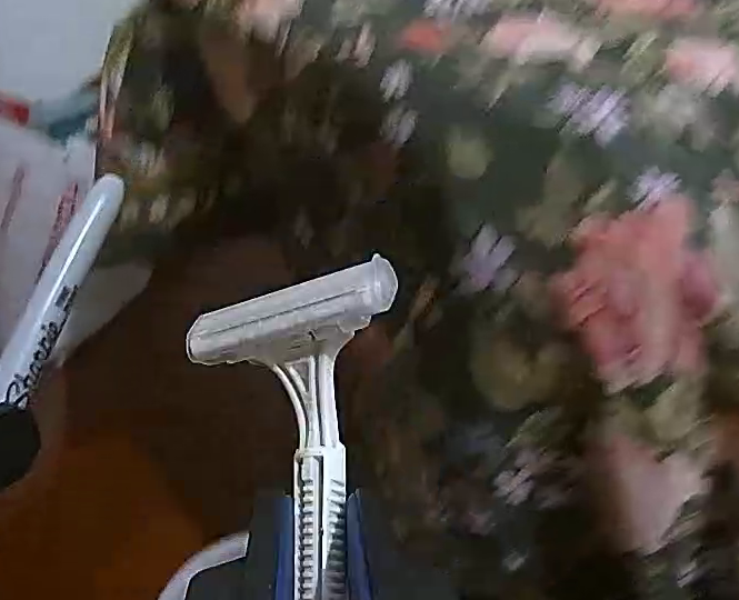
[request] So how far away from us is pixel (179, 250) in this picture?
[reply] About 17.6 inches.
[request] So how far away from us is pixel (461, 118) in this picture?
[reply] About 9.3 inches.
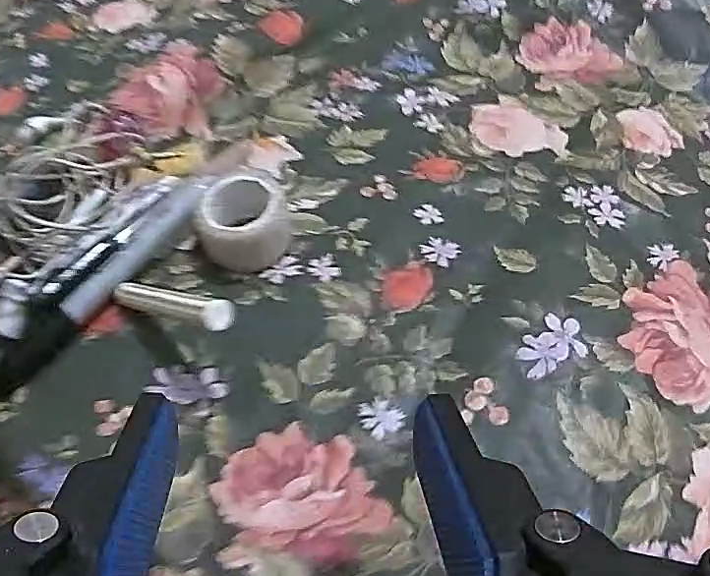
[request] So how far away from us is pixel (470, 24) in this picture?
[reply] About 12.3 inches.
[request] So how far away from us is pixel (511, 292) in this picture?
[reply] About 9.0 inches.
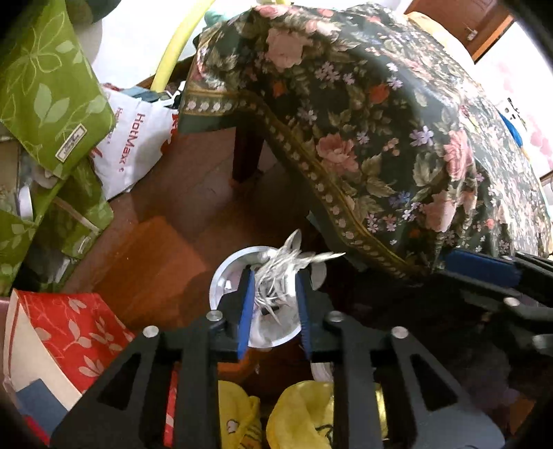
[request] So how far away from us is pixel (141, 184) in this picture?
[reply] About 21.1 inches.
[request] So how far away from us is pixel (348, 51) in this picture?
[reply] About 6.0 inches.
